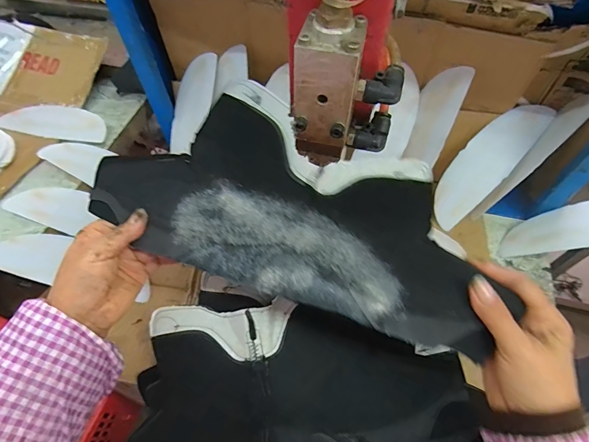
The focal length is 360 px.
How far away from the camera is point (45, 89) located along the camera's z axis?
2.237 feet

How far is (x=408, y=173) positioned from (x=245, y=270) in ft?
0.677

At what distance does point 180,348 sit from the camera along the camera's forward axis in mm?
435

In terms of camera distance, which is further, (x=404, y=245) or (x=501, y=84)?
(x=501, y=84)

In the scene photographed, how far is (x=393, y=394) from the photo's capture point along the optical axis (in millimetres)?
382

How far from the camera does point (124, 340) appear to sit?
49.2 centimetres

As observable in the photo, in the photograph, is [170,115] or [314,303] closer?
[314,303]

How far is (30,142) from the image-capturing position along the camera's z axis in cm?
60.1

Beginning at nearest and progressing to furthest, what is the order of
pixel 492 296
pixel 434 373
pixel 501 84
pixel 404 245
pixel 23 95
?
pixel 492 296 → pixel 404 245 → pixel 434 373 → pixel 501 84 → pixel 23 95

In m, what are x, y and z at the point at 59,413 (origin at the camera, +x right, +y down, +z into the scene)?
(-0.190, 0.155, 0.289)

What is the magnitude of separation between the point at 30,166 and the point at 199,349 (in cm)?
43.7

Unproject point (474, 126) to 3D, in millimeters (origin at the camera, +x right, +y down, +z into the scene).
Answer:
(269, -141, 534)

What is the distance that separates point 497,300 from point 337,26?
9.29 inches

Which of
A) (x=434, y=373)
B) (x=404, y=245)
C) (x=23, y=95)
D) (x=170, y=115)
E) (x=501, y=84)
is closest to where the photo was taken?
(x=404, y=245)

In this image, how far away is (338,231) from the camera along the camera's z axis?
0.343 meters

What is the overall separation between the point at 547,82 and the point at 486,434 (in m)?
0.461

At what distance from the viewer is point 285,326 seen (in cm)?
41.3

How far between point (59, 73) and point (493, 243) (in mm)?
826

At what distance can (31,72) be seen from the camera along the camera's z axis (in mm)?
694

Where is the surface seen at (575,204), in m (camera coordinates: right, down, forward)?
(0.418, -0.025, 0.531)

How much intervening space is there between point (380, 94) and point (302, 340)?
0.292 meters

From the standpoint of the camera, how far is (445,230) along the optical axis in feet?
1.838

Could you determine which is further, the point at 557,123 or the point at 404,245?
the point at 557,123
